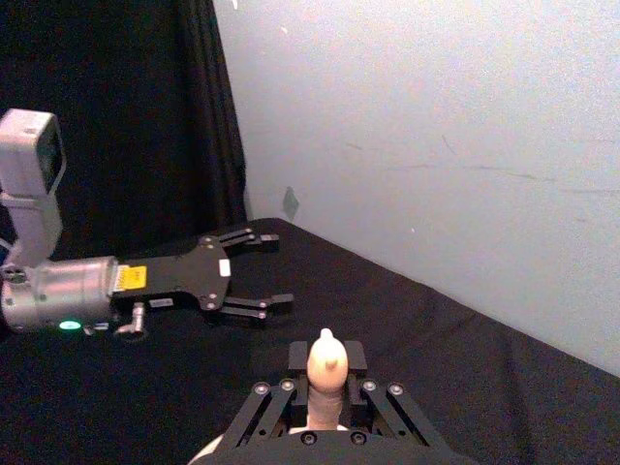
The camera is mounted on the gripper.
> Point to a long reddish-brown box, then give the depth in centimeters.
Not in the image.
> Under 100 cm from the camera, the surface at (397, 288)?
Yes.
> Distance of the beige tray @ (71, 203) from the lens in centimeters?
Can't see any beige tray.
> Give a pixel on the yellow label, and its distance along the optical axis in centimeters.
(131, 277), 32.4 cm
